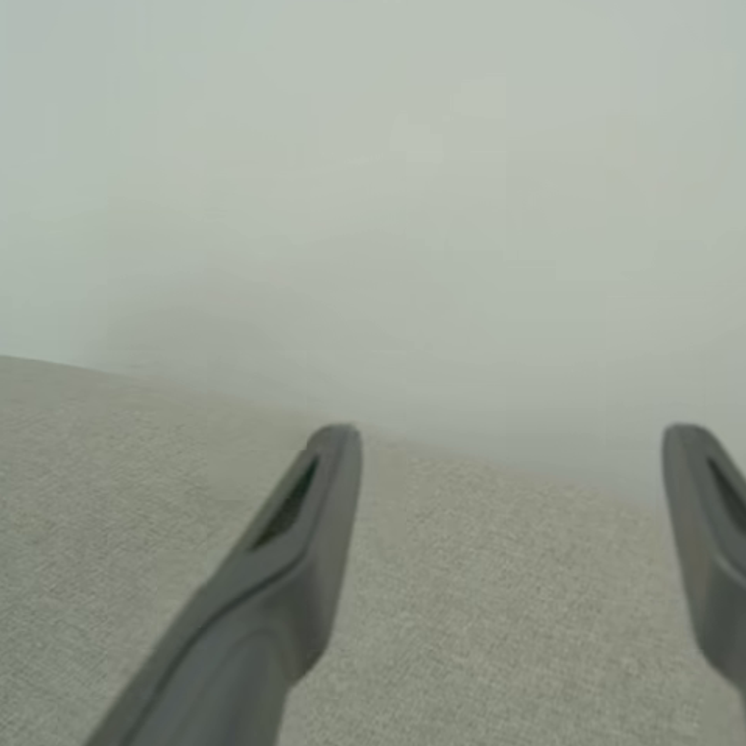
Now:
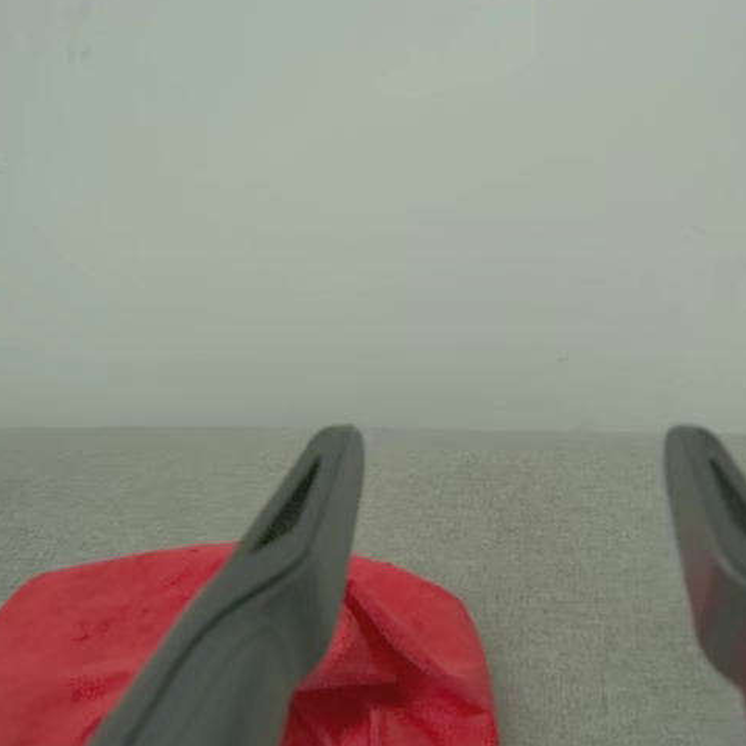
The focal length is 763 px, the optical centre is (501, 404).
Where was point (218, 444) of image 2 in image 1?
[486, 499]
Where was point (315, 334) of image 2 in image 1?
[606, 362]
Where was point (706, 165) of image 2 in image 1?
out of view
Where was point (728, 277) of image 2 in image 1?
out of view
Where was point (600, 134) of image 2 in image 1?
out of view
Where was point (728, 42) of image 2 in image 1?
out of view
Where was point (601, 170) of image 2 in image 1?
out of view
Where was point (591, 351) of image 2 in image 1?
out of view
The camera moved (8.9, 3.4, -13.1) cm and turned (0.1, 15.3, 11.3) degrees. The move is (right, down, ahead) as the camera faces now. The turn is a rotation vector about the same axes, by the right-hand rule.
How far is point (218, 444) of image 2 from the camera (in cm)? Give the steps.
Match in image 1: (486, 499)
Lens distortion: small
Corrected for the turn = (486, 499) rotated by (-0.1, -15.3, -11.3) degrees = (298, 526)
Parallax in y = 526 - 444 = 82 px
Pixels from centre = 526 - 404 = 122 px
Depth = (focal length · move down - pixels from centre · move ahead) / parallax = (763 · 3.4 - 122 · (-13.1)) / 82 = (2594.2 - (-1598.2)) / 82 = 4192.4 / 82 = 51.1 cm
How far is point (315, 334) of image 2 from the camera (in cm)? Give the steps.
Match in image 1: (606, 362)
Lens distortion: small
Corrected for the turn = (606, 362) rotated by (-0.1, -15.3, -11.3) degrees = (392, 364)
Parallax in x = 392 - 315 = 77 px
Pixels from centre = 392 - 501 = -109 px
Depth = (focal length · move right - pixels from centre · move ahead) / parallax = (763 · 8.9 - (-109) · (-13.1)) / 77 = (6790.7 - 1427.9) / 77 = 5362.8 / 77 = 69.6 cm
